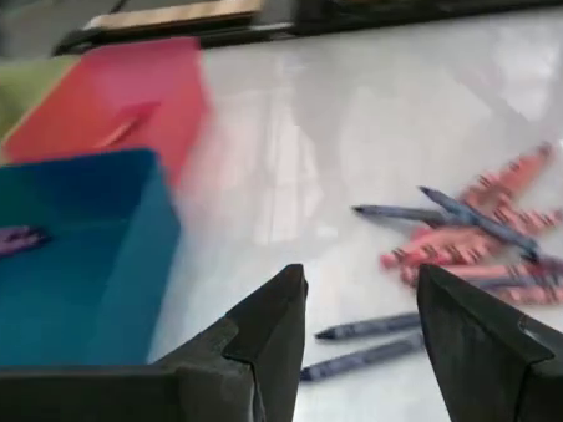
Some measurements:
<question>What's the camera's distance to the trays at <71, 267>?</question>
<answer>0.345 m.</answer>
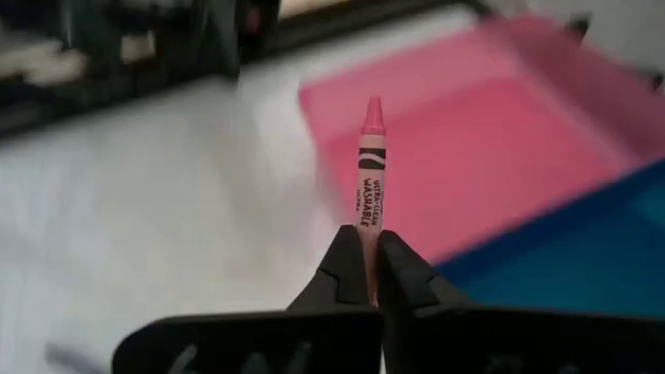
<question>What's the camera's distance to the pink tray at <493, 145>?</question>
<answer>0.326 m.</answer>
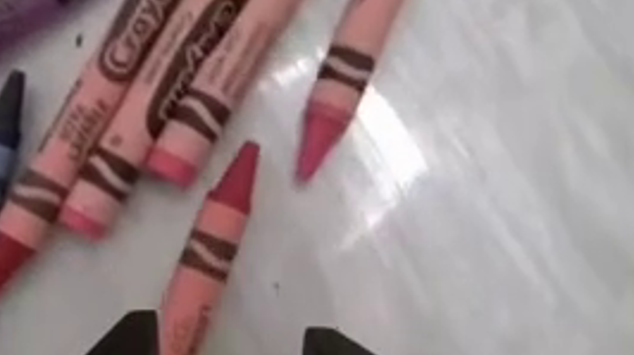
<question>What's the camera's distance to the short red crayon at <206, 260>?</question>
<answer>0.124 m.</answer>
